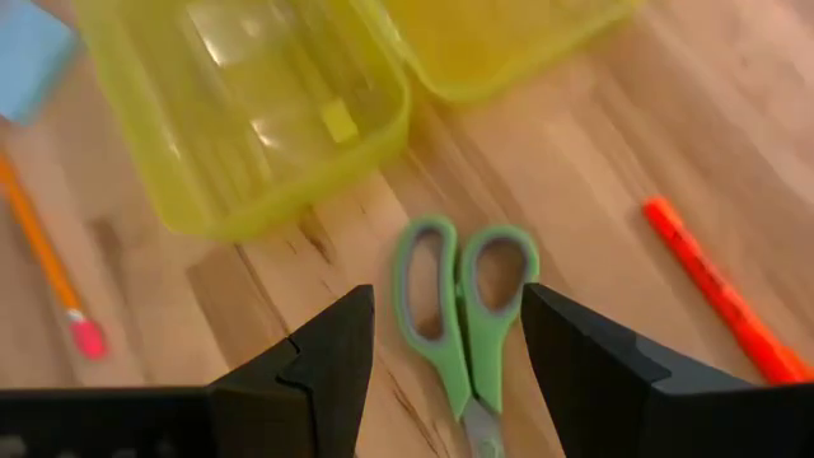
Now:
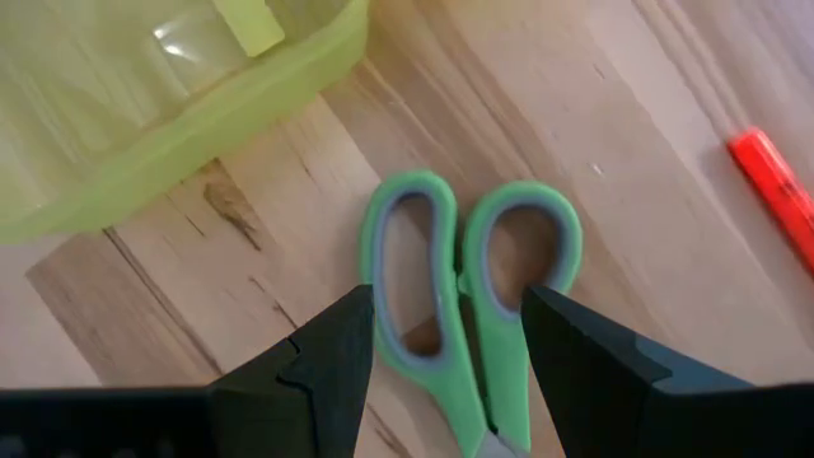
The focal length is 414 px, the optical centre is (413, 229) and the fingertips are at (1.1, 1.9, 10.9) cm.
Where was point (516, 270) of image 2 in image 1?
[498, 286]
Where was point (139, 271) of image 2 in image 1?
[253, 274]
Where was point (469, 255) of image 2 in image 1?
[464, 270]
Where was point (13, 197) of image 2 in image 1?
[195, 218]
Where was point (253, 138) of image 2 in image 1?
[334, 192]
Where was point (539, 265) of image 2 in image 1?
[513, 283]
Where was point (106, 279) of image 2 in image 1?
[232, 277]
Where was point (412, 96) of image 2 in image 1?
[434, 171]
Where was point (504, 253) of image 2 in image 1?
[490, 274]
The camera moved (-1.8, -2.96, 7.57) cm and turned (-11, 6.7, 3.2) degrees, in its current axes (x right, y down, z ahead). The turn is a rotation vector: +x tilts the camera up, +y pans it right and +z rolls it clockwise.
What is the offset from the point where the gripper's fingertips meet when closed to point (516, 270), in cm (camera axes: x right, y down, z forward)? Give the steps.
Match in image 1: (498, 286)
Lens distortion: small
Corrected for the turn = (498, 286) rotated by (11, -6.7, -3.2) degrees = (449, 202)
Disparity in y = 202 - 270 = -68 px
Pixels from centre = 202 - 229 = -27 px
Depth = (focal length * move down - pixels from centre * move ahead) / disparity = (414 * (-2.96) - (-27) * 7.57) / (-68) = (-1225.44 - (-204.39)) / (-68) = -1021.05 / (-68) = 15.0 cm
Right of the camera = (x - centre x) * depth / focal length = (516 - 413) * 15.0 / 414 = 3.7 cm
Down from the camera = (y - centre y) * depth / focal length = (270 - 229) * 15.0 / 414 = 1.5 cm
Offset = (right, down, depth) - fingertips = (3.7, 1.5, 15.0) - (1.1, 1.9, 10.9) = (2.6, -0.4, 4.1) cm
Between the fingers? no
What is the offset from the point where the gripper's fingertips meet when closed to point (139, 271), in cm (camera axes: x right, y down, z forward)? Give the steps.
Match in image 1: (253, 274)
Lens distortion: small
Corrected for the turn = (253, 274) rotated by (11, -6.7, -3.2) degrees = (196, 205)
Disparity in y = 205 - 271 = -66 px
Pixels from centre = 205 - 229 = -24 px
Depth = (focal length * move down - pixels from centre * move ahead) / disparity = (414 * (-2.96) - (-24) * 7.57) / (-66) = (-1225.44 - (-181.68)) / (-66) = -1043.76 / (-66) = 15.8 cm
Right of the camera: about -10.6 cm
Down from the camera: about 1.6 cm
Offset = (right, down, depth) - fingertips = (-10.6, 1.6, 15.8) - (1.1, 1.9, 10.9) = (-11.7, -0.3, 4.9) cm
Between the fingers? no
